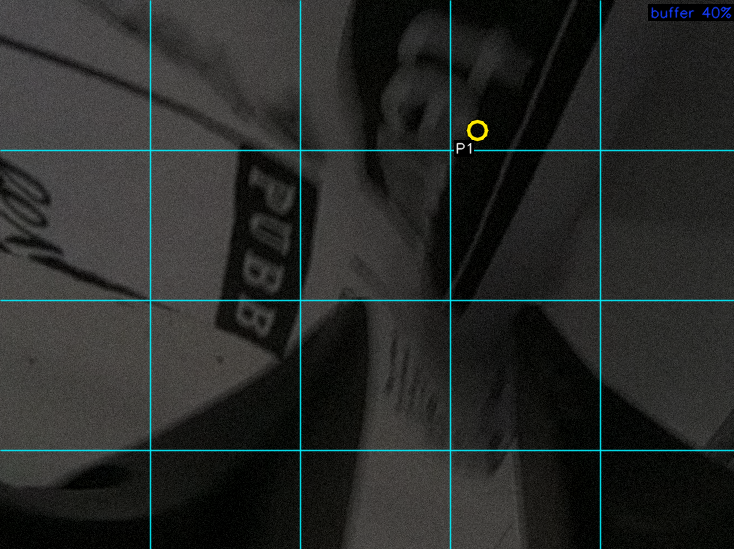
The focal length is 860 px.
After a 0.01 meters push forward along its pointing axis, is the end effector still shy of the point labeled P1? Yes
